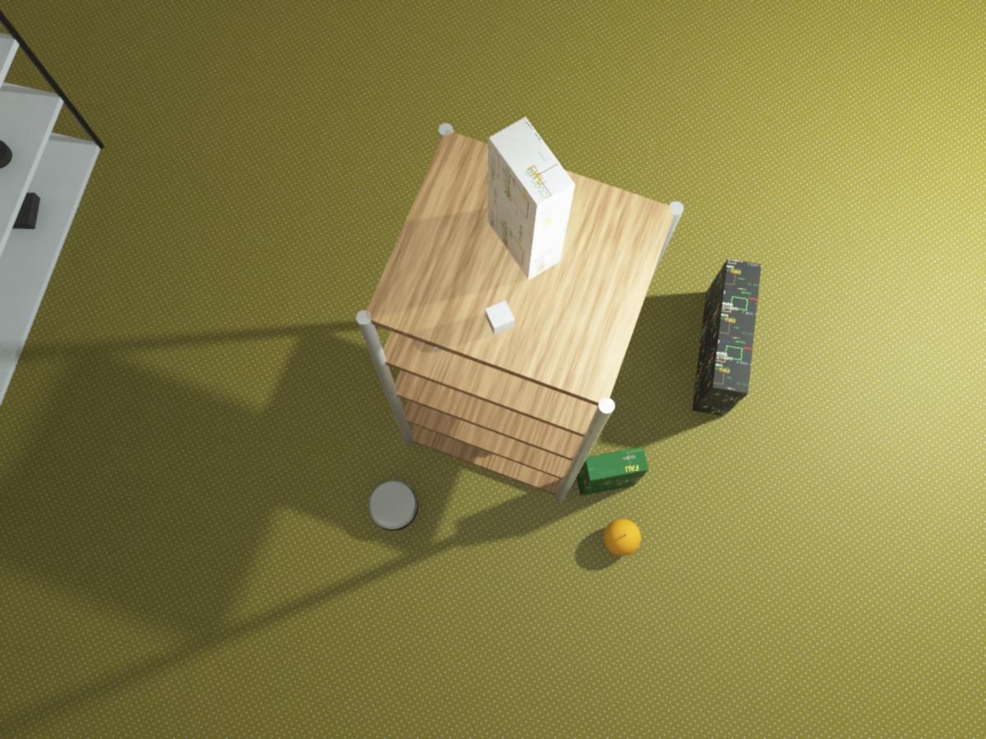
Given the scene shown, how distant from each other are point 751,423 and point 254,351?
90.9cm

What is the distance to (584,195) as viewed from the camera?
1096mm

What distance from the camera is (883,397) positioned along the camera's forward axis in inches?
67.87

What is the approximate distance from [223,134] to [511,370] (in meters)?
1.090

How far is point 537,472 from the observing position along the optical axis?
1.665 metres

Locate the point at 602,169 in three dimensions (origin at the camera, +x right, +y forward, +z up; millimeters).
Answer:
(213, 1845, 388)

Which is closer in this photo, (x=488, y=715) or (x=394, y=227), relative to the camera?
(x=488, y=715)

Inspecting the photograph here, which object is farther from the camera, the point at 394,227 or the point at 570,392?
the point at 394,227

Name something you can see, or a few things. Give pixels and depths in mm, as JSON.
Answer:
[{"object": "cube", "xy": [499, 318], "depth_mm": 1028}]

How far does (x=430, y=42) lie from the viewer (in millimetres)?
1921

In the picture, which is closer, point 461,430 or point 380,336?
point 461,430

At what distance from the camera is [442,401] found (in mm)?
1363

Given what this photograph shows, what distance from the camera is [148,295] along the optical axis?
69.51 inches

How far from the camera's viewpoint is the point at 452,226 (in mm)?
1084

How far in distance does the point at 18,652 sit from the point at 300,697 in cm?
47.9

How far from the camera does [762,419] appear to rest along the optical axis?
171.0cm

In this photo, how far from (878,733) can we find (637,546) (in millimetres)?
495

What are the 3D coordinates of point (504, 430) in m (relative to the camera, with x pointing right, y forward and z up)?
(0.017, 1.352, -0.087)
